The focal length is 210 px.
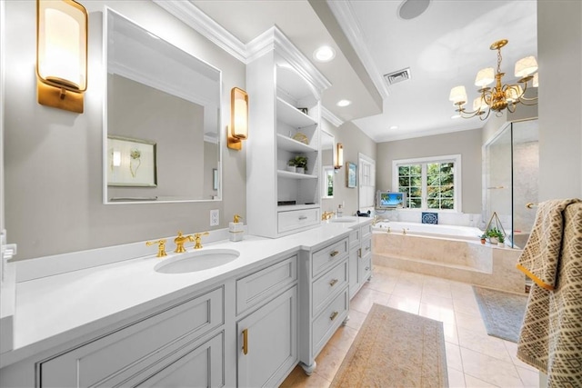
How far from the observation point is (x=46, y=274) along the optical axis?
2.77 ft

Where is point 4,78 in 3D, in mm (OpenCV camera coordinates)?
(-1082, -436, 778)

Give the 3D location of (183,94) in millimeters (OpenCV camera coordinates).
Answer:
(-698, -642, 1335)

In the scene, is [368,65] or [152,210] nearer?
[152,210]

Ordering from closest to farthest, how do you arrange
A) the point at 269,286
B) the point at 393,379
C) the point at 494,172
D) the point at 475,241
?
1. the point at 269,286
2. the point at 393,379
3. the point at 475,241
4. the point at 494,172

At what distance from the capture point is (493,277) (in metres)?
2.60

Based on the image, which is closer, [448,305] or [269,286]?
[269,286]

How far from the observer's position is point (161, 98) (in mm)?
1231

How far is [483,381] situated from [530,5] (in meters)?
2.75

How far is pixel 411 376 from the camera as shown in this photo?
135cm

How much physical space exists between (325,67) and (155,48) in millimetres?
1380

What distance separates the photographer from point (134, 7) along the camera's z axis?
1.14 metres

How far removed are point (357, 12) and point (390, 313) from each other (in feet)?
8.99

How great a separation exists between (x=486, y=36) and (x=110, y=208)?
3247 millimetres

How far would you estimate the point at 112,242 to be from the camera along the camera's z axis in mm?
1029

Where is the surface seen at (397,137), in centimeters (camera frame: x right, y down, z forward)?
(264, -139, 509)

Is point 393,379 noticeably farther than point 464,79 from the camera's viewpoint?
No

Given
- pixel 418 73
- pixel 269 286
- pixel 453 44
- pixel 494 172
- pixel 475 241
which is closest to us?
pixel 269 286

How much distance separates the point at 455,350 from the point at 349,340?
2.59 ft

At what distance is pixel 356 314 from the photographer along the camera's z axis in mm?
2049

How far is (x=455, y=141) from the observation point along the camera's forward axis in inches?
179

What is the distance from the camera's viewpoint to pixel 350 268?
203cm

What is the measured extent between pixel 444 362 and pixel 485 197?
386 centimetres
